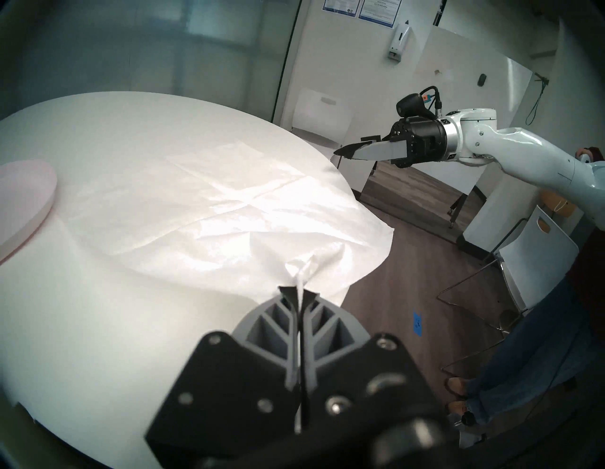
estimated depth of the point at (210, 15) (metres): 0.899
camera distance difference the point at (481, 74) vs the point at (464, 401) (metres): 1.004
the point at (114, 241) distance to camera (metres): 0.175
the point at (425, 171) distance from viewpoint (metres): 2.462
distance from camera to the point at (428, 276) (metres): 1.555
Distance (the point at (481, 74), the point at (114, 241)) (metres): 2.990
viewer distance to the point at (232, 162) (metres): 0.351
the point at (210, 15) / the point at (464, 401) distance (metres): 2.115
